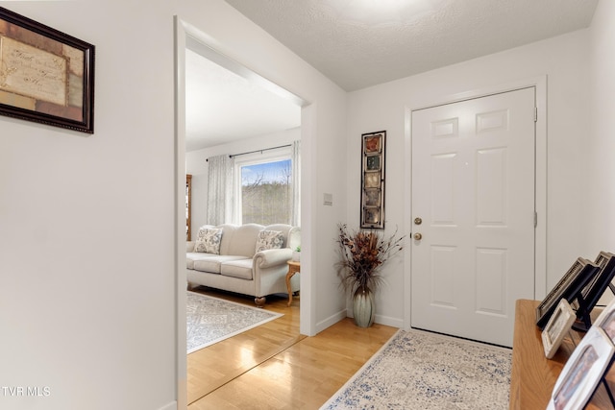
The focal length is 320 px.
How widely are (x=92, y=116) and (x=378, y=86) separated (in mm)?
2602

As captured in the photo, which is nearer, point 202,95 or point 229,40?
point 229,40

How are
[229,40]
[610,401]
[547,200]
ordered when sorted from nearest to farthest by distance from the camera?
[610,401] < [229,40] < [547,200]

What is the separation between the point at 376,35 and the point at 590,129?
163 centimetres

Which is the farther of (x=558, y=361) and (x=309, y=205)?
(x=309, y=205)

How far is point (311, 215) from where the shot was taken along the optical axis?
2879 millimetres

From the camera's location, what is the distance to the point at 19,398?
1161 mm

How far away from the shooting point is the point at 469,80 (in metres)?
2.72

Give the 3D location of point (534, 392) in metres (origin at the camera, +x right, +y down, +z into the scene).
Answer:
(0.51, 0.42, 0.71)

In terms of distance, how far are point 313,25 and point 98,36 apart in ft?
4.54

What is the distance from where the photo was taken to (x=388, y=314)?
3.12m

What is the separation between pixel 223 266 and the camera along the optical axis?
4195mm

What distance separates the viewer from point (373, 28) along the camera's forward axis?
88.8 inches

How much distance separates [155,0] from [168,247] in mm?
1277

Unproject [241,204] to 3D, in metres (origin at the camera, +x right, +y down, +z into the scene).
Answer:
(-1.19, -0.02, 5.73)

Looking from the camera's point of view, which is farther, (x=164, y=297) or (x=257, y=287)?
(x=257, y=287)

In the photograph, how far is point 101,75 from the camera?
1.42m

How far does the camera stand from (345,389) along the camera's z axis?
78.0 inches

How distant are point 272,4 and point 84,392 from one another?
2296mm

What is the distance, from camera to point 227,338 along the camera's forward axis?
111 inches

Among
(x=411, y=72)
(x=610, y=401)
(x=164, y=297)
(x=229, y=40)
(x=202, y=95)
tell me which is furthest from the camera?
(x=202, y=95)

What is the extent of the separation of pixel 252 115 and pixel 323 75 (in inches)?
62.4

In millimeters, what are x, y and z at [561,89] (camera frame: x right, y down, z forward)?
(1885, -855, 2344)
